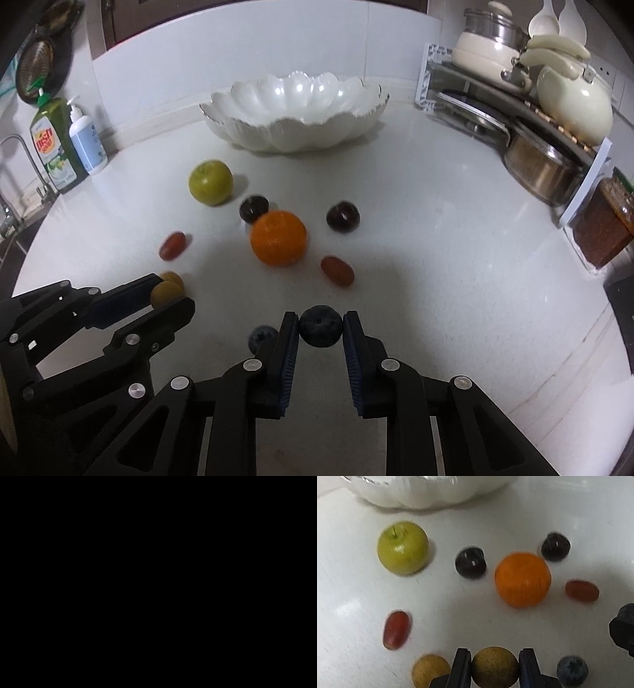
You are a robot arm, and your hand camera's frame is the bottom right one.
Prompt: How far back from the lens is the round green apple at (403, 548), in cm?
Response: 20.4 centimetres.

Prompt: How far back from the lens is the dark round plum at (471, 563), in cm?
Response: 21.6 centimetres.

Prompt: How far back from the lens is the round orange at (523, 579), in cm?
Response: 19.0 centimetres.

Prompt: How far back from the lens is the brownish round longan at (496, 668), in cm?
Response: 11.1 centimetres.

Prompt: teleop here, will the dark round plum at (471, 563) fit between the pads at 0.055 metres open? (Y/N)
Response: Y.

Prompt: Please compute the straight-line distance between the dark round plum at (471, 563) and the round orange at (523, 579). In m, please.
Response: 0.051 metres.

